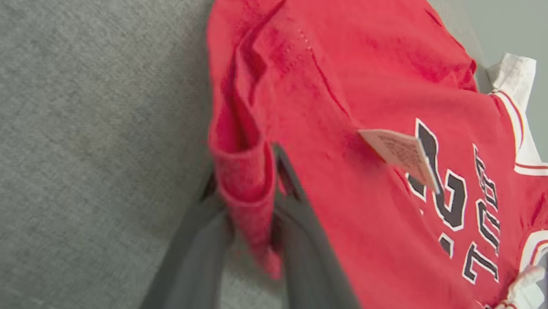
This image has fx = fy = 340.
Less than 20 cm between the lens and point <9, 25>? yes
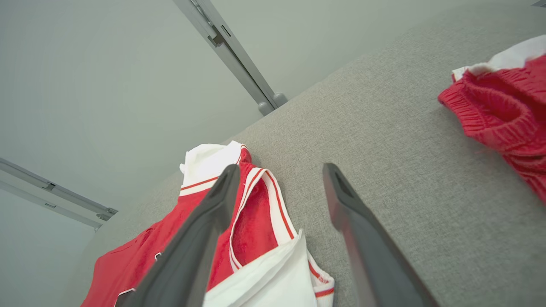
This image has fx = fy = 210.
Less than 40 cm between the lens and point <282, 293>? yes
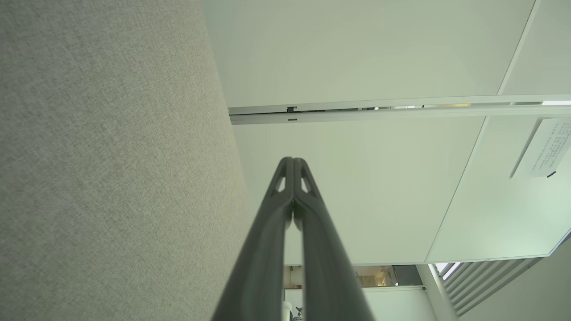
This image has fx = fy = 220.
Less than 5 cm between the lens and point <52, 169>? no
